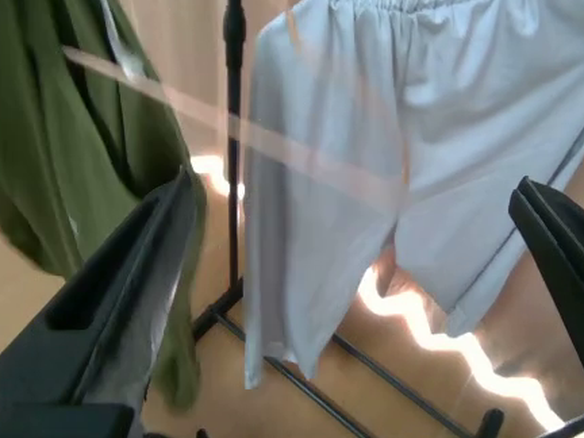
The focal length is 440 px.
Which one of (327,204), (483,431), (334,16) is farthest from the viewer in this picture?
(483,431)

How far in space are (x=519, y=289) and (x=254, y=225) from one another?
0.67 m

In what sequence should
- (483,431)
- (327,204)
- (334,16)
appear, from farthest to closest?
(483,431), (327,204), (334,16)

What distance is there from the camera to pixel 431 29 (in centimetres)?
38.1

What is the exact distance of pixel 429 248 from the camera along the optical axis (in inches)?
26.59

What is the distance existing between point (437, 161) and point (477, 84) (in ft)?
0.40

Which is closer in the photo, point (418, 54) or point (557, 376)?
point (418, 54)

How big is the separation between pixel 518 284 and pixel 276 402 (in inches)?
24.42

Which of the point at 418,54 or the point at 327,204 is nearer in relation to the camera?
the point at 418,54

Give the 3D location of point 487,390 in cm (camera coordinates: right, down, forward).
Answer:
(50.3, 43.9, 109.3)

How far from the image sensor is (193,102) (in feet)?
4.09

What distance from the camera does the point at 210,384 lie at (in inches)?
42.46

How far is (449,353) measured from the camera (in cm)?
114.7

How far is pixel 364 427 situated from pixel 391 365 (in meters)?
0.17

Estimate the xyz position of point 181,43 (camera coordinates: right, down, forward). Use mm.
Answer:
(-273, -440, 1117)

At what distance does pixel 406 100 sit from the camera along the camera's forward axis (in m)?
0.44

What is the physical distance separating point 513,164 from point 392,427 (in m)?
0.74

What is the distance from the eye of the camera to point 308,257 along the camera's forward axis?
2.000 ft

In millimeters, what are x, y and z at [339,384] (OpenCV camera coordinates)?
(122, 411, 1086)

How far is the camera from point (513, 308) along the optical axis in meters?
0.98

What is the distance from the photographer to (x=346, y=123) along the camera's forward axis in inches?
17.47

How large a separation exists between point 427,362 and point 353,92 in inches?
36.21
